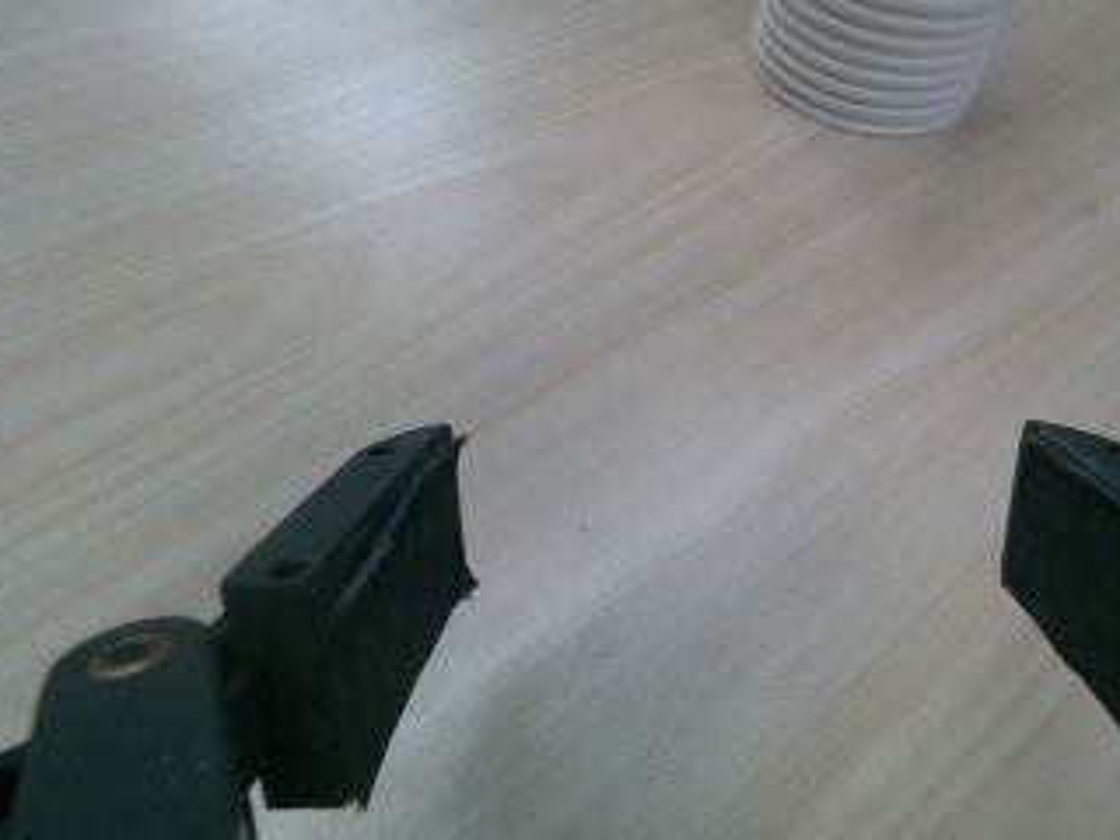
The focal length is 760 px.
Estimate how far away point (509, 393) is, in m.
0.17
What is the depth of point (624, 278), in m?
0.19
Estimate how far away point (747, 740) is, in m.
0.13
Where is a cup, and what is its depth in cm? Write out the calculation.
Pixel: (869, 61)
Opposite edges: (757, 68), (985, 68)
Size in pixels = 985 - 757 = 228 px
Physical size ≈ 6.6 cm
Distance from the camera = focal length · physical size / size in pixels = 760 · 6.6 / 228 = 22.0 cm
